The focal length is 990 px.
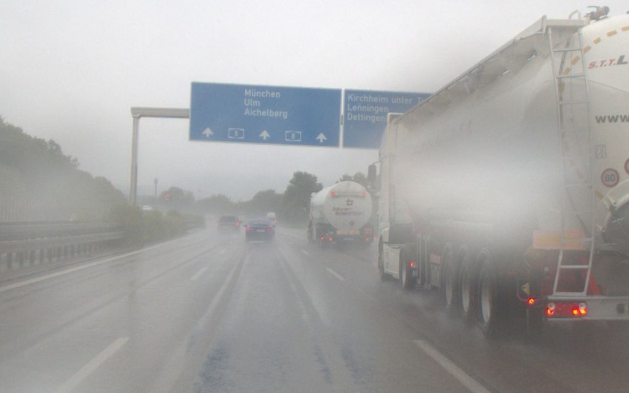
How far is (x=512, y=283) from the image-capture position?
10166 mm

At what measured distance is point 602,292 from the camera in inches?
383

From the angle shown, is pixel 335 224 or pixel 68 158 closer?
pixel 335 224

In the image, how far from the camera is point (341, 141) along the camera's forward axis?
217ft

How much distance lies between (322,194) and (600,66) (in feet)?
127

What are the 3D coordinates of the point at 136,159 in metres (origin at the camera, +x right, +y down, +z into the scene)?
(-11.65, -2.32, 65.10)

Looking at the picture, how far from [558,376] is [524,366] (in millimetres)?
372

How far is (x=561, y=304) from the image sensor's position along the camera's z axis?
998 centimetres

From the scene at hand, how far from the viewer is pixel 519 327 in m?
10.0

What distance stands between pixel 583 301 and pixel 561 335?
39 centimetres

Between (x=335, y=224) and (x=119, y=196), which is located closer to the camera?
(x=335, y=224)

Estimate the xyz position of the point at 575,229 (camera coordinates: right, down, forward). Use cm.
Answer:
(265, 32, 1016)

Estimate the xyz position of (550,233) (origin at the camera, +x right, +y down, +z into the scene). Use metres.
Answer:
(2.39, 0.35, 10.12)

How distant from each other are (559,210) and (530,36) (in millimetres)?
1696

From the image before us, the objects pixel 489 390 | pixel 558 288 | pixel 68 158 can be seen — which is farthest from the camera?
pixel 68 158

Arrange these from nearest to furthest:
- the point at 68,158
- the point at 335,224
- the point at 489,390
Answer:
the point at 489,390, the point at 335,224, the point at 68,158

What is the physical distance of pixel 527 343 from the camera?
394 inches

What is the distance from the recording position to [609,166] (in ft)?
32.3

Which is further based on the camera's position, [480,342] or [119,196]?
[119,196]

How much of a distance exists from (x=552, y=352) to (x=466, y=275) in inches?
44.0

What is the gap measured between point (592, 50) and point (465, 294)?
2643 mm

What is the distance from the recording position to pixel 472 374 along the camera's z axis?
984cm

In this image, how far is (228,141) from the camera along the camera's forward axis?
65.7 metres
